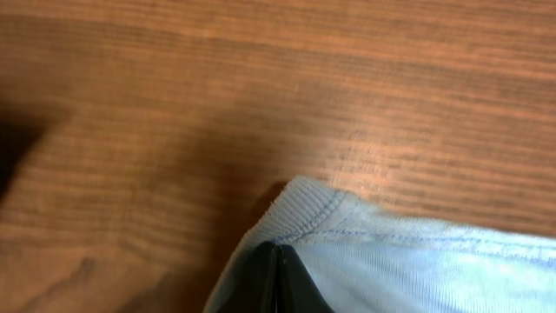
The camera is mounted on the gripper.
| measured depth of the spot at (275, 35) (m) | 0.115 |
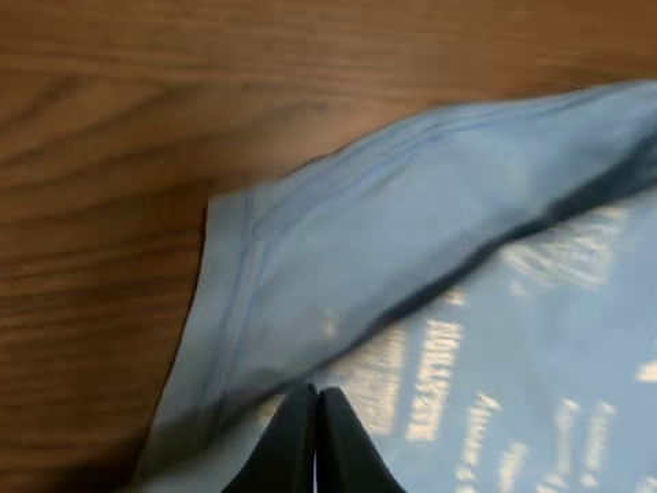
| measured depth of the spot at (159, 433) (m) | 0.162 |
